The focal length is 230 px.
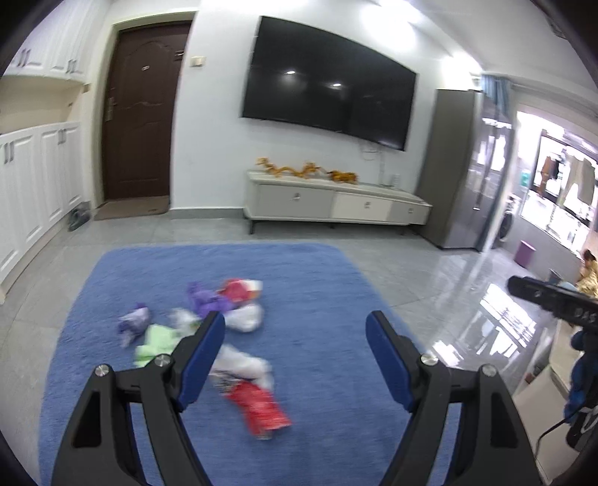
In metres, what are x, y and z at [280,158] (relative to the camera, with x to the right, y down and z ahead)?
(-0.119, -0.727, 1.695)

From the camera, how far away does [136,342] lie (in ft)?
0.802

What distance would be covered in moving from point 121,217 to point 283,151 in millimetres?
1532

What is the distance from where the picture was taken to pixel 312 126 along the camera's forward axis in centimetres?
158.0

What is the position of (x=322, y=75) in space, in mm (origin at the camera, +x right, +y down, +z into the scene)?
(207, -1346, 1372)

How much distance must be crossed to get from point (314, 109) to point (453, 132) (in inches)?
56.71

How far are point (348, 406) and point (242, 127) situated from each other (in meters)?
1.741

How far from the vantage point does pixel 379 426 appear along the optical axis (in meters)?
0.200

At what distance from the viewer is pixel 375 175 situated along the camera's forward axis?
79.73 inches

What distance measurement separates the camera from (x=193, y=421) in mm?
178

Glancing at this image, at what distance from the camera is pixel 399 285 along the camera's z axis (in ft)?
4.386

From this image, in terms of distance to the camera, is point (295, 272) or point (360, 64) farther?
point (360, 64)

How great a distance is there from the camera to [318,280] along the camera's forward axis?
0.446 metres

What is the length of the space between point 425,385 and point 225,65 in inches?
74.36

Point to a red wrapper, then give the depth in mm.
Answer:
[262,408], 198 mm

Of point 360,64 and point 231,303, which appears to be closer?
point 231,303

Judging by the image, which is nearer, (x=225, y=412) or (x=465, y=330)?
(x=225, y=412)

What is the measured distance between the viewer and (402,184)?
218.1 cm
